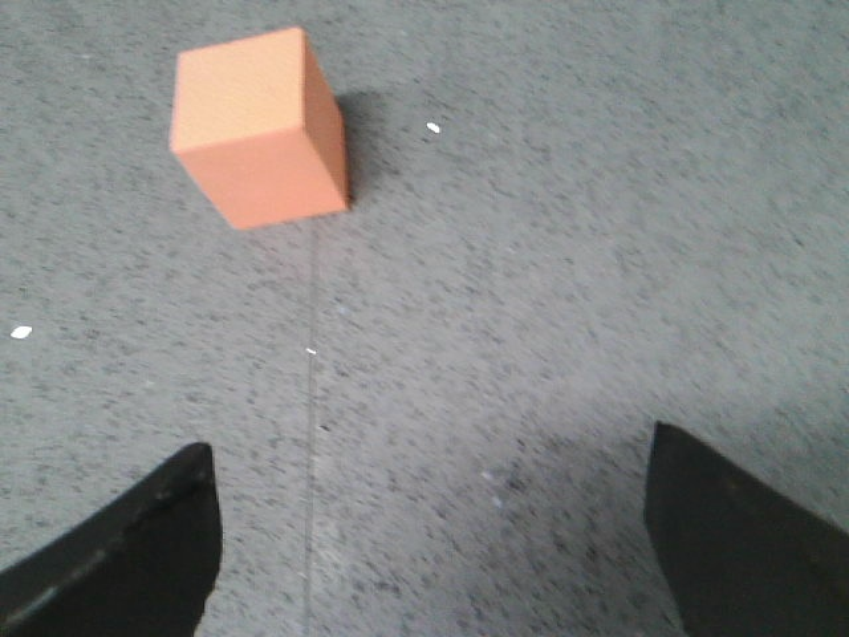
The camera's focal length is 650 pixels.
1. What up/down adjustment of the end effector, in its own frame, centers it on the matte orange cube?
up: 4.2 cm
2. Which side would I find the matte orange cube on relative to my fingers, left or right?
left
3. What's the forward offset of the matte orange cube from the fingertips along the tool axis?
18.9 cm
